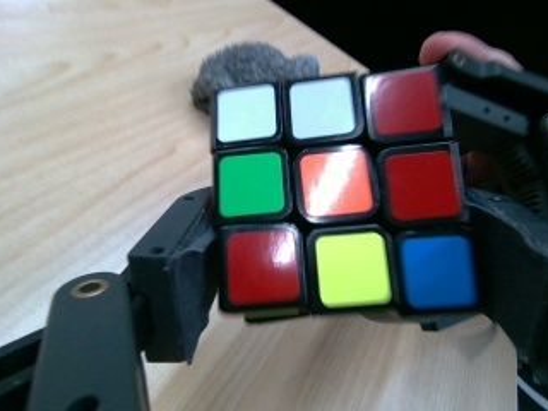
Prompt: does the camera sit more than 0.2 m from the spot at pixel (495, 273)
Reply YES or NO.
Response: NO

Prompt: What distance is the spot at pixel (542, 115) from the camera at?
Response: Around 0.150 m.

Prompt: How far back from the lens is the spot at pixel (45, 60)?
Response: The camera is 0.244 m from the spot at pixel (45, 60).

Prompt: What depth would a depth sensor at the camera report for the spot at pixel (136, 141)?
Response: Maybe 0.228 m.

Prompt: Estimate how far from the lens the spot at pixel (271, 154) is.
Response: Somewhere near 0.085 m.

Prompt: Find out if the spot at pixel (341, 103) is farther than 0.05 m from the camera
Reply YES or NO.
Response: YES

Prompt: How far off is the spot at pixel (247, 107) from whoever took this picture?
Response: 0.088 m.

